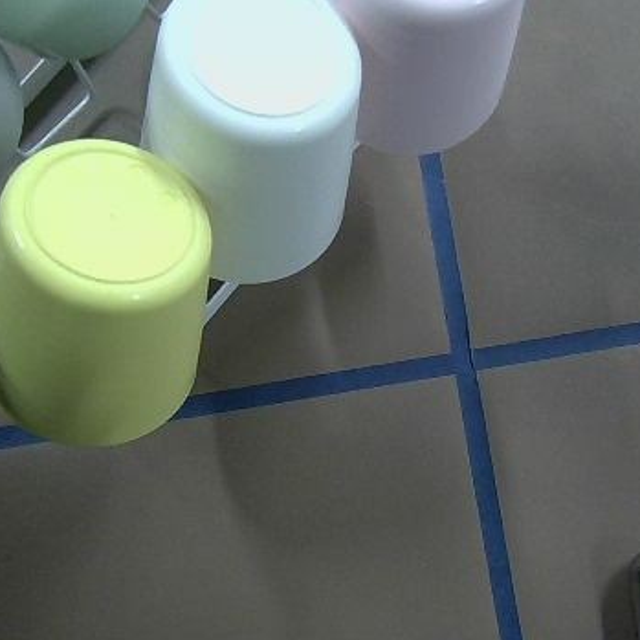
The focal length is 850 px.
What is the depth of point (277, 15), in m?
0.239
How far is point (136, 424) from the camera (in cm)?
28.3
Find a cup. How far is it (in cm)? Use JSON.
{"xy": [87, 329], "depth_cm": 23.5}
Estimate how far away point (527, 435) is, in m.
0.386
